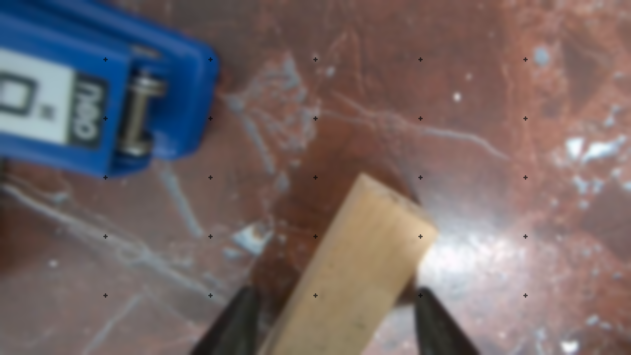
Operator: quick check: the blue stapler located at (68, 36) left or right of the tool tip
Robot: left
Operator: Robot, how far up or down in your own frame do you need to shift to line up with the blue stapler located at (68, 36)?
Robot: 8.1 cm up
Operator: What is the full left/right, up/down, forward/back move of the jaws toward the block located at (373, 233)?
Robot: 1.0 cm right / 3.3 cm up / 0.3 cm back
